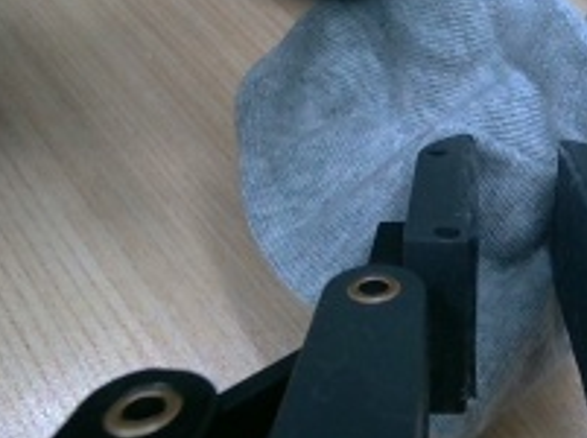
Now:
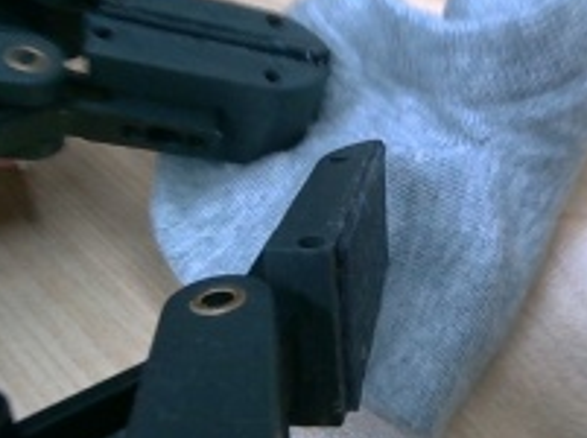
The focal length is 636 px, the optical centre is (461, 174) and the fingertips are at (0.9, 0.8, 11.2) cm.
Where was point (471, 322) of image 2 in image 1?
[530, 317]
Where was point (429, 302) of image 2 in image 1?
[494, 294]
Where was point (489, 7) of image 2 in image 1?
out of view
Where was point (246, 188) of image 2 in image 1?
[340, 161]
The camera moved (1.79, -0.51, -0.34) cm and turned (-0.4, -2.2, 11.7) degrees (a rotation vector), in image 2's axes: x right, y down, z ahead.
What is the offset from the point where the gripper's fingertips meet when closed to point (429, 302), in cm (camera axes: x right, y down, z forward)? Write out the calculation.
In image 1: (494, 294)
Lens distortion: small
Corrected for the turn = (494, 294) rotated by (0.4, 2.2, -11.7) degrees = (542, 278)
Shift in x = 542 − 429 = 113 px
Pixels from centre = 542 − 461 = 81 px
Depth = (focal length × move right − pixels from centre × move ahead) ÷ shift = (636 × 1.79 − 81 × (-0.34)) ÷ 113 = (1138.44 − (-27.54)) ÷ 113 = 1165.98 ÷ 113 = 10.3 cm
Right of the camera = (x − centre x) × depth ÷ focal length = (429 − 461) × 10.3 ÷ 636 = -0.5 cm
Down from the camera = (y − centre y) × depth ÷ focal length = (302 − 174) × 10.3 ÷ 636 = 2.1 cm
Offset = (right, down, depth) − fingertips = (-0.5, 2.1, 10.3) − (0.9, 0.8, 11.2) = (-1.4, 1.3, -0.9) cm
Is that point where the fingertips would close? yes
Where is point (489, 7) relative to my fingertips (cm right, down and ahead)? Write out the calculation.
In image 1: out of view, so can't triangulate
Depth by eye ≈ 10.4 cm
Right of the camera = (x − centre x) × depth ÷ focal length = (489 − 461) × 10.4 ÷ 636 = 0.5 cm
Down from the camera = (y − centre y) × depth ÷ focal length = (7 − 174) × 10.4 ÷ 636 = -2.7 cm
Offset = (right, down, depth) − fingertips = (0.5, -2.7, 10.4) − (0.9, 0.8, 11.2) = (-0.4, -3.5, -0.8) cm
Is that point where the fingertips would close? no
